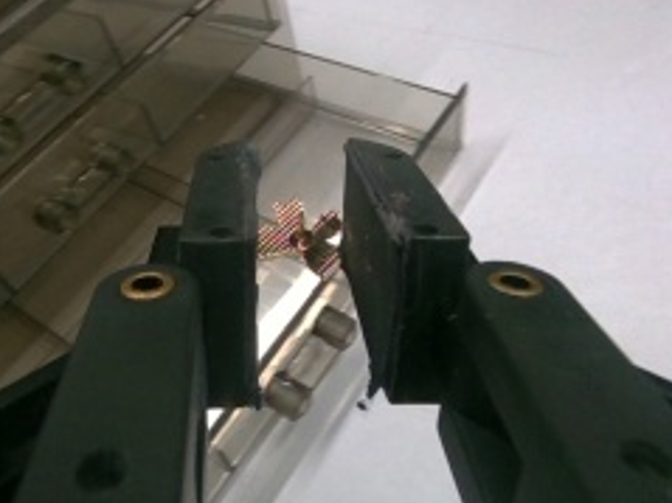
> Distance of point x=504, y=209 from the lens?
The depth of point x=504, y=209 is 8.8 inches.
> Checking: how far is point x=414, y=102 from my camera right now?
The camera's distance to point x=414, y=102 comes out to 9.2 inches.
> distance camera point x=350, y=21
Looking through the camera, point x=350, y=21 is about 12.3 inches away.
> Which is nearer in depth, point x=670, y=257 or point x=299, y=15?
Measured from the camera, the closer of point x=670, y=257 and point x=299, y=15 is point x=670, y=257.
> between point x=12, y=133 and point x=302, y=82 which is further from camera
As for point x=12, y=133 and point x=302, y=82, the farther away is point x=302, y=82.
